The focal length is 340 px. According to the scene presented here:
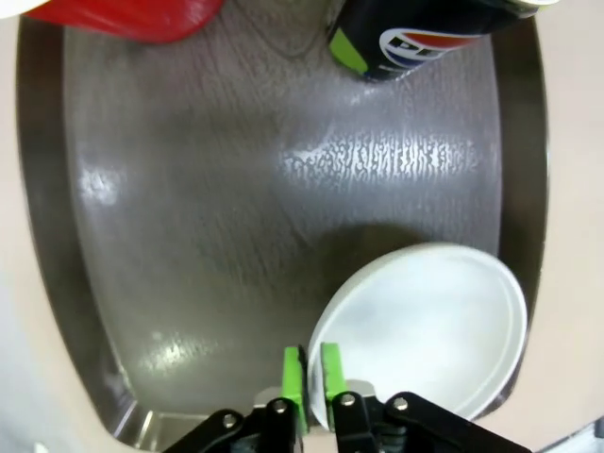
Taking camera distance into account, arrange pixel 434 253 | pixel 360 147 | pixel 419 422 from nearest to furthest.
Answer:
1. pixel 419 422
2. pixel 434 253
3. pixel 360 147

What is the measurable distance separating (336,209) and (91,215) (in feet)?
0.463

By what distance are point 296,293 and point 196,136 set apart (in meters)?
0.104

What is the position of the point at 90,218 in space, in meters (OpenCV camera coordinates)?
(-0.118, -0.009, 0.174)

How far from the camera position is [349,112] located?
176 millimetres

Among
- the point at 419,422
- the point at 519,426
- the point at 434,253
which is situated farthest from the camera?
the point at 519,426

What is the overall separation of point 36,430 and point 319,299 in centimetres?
27.5

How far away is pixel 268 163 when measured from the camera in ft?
0.584

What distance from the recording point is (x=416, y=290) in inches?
6.11

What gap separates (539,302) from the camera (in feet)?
0.723

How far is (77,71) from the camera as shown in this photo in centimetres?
15.1

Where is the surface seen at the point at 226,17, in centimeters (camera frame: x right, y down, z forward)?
(-3.6, -11.4, 15.3)

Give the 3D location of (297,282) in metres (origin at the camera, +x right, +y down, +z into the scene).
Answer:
(0.002, 0.028, 0.196)

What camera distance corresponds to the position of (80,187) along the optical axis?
169 millimetres

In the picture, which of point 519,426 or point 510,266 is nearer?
point 510,266

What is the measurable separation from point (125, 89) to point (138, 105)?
13 millimetres

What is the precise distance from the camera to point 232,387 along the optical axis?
0.209 m

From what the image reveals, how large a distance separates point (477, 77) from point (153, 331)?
0.835ft

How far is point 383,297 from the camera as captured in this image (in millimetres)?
156

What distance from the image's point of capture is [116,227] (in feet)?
0.581

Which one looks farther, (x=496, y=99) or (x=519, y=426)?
(x=519, y=426)

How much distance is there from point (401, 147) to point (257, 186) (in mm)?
84

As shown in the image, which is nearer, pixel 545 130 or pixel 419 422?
pixel 419 422
